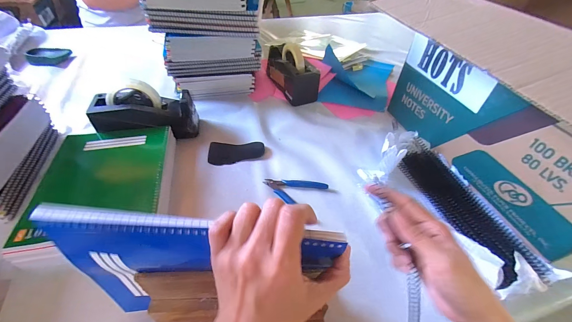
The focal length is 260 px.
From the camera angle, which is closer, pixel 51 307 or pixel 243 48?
pixel 51 307

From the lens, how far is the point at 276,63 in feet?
2.342

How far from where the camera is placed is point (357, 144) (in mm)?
590

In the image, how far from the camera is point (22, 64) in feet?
2.444

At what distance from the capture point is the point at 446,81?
489mm

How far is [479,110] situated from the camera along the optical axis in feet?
1.433

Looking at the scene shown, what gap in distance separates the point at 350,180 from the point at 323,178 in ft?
0.177

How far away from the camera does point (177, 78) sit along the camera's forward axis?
670mm

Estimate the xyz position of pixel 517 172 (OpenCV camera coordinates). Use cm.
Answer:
(36.5, 1.9, 40.3)

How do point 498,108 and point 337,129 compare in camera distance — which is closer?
point 498,108

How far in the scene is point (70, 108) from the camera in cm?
66.3

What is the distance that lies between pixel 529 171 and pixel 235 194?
48.1cm

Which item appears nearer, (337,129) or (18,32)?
(337,129)

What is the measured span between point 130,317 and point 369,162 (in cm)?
48.1

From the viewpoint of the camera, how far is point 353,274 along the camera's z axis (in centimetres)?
39.5

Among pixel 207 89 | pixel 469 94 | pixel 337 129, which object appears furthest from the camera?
pixel 207 89

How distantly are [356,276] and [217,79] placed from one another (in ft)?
1.926

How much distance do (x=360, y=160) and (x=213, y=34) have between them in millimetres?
448

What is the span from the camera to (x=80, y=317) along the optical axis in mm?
345

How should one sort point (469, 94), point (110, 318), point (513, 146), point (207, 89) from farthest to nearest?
1. point (207, 89)
2. point (469, 94)
3. point (513, 146)
4. point (110, 318)

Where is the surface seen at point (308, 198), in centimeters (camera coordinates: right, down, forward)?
(4.3, 7.2, 48.9)

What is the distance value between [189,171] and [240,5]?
36.2 centimetres

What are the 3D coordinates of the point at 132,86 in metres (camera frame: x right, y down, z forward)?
(-0.314, -0.153, 0.523)
